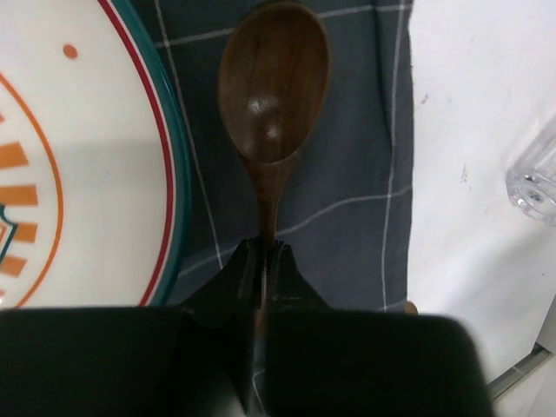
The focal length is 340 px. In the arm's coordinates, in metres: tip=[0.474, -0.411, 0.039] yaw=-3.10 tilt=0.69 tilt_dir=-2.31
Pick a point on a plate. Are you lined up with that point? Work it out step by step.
Plate: at (95, 197)
Spot straight below the gripper: (250, 237)
Offset right in the picture ~ -0.060 m
Offset up in the picture ~ 0.035 m
Picture right, in the arm's axes = (cos(yaw), sin(yaw)) = (cos(-3.10), sin(-3.10)) = (-0.999, -0.042)
Picture up, in the arm's axes = (-sin(yaw), cos(yaw)) = (0.042, -0.999)
Move = offset right * picture right + offset up * picture up = -0.060 * (-0.999, -0.042) + 0.035 * (0.042, -0.999) = (0.061, -0.032) m
New position = tip + move = (0.474, -0.411) + (0.061, -0.032) = (0.535, -0.443) m
Length of the move = sqrt(0.061**2 + (-0.032)**2) = 0.069 m
Lined up (within 0.02 m)? 0.069 >= 0.02, so no
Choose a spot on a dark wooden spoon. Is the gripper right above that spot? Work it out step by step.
Dark wooden spoon: at (274, 65)
Spot straight below the gripper: (250, 237)
Offset right in the picture ~ -0.004 m
Offset up in the picture ~ 0.075 m
Picture right, in the arm's axes = (cos(yaw), sin(yaw)) = (cos(-3.10), sin(-3.10)) = (-0.999, -0.042)
Picture up, in the arm's axes = (-sin(yaw), cos(yaw)) = (0.042, -0.999)
Move = offset right * picture right + offset up * picture up = -0.004 * (-0.999, -0.042) + 0.075 * (0.042, -0.999) = (0.007, -0.075) m
New position = tip + move = (0.474, -0.411) + (0.007, -0.075) = (0.481, -0.486) m
Length of the move = sqrt(0.007**2 + (-0.075)**2) = 0.075 m
Lined up (within 0.02 m)? 0.075 >= 0.02, so no
